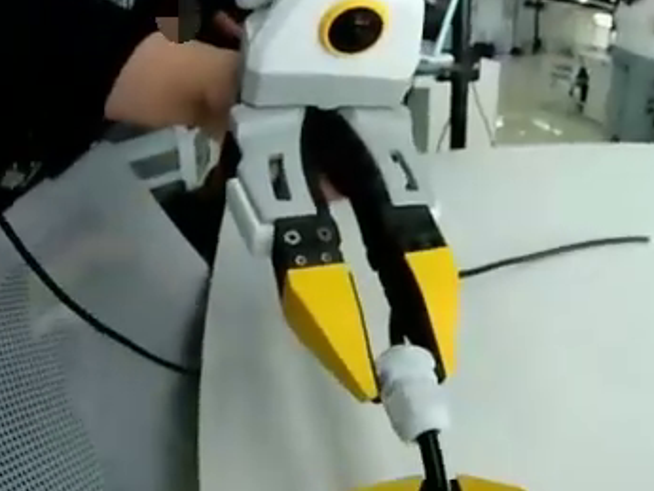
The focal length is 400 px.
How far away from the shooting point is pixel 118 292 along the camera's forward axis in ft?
0.910

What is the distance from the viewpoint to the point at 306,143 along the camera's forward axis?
0.179m

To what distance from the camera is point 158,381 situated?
263 mm

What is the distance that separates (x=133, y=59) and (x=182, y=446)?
266 mm

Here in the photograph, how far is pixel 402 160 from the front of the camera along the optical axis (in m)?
0.179

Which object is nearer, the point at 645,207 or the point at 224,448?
the point at 224,448

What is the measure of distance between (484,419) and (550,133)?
3.335 m

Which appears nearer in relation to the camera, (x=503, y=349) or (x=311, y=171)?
(x=311, y=171)

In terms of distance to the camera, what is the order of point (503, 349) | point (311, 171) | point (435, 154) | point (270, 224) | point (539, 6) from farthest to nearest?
point (539, 6) → point (435, 154) → point (503, 349) → point (311, 171) → point (270, 224)

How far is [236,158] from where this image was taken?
16.9 cm

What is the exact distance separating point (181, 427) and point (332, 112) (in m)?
0.226

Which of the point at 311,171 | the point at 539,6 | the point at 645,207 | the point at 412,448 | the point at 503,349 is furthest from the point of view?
the point at 539,6

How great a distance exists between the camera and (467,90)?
0.690 meters

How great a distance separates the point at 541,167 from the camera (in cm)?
53.0

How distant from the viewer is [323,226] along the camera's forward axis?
0.486 feet

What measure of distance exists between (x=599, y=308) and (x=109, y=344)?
374mm

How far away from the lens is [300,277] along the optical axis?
135 mm

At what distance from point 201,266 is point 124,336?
0.154 metres

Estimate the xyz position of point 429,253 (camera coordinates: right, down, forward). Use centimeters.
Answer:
(3.9, 0.3, 15.1)

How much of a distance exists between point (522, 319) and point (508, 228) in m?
0.144

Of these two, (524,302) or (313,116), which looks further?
(524,302)

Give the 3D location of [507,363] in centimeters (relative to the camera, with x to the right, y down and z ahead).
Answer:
(11.9, 7.9, 24.3)

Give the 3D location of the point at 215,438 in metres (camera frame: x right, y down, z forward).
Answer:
(-0.077, 0.118, 0.229)
